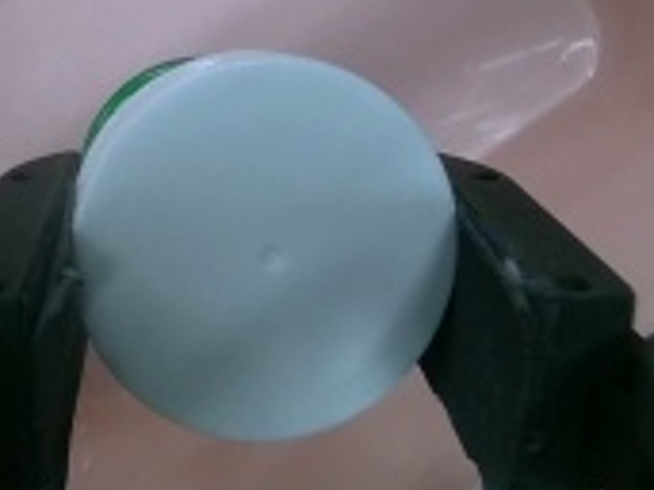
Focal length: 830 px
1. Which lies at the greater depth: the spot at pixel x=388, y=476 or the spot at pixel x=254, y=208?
the spot at pixel x=388, y=476
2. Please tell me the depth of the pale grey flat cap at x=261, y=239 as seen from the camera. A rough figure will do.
about 86mm
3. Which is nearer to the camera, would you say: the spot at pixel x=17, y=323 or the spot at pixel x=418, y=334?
the spot at pixel x=17, y=323
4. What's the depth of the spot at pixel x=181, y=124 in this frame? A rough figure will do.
about 83mm
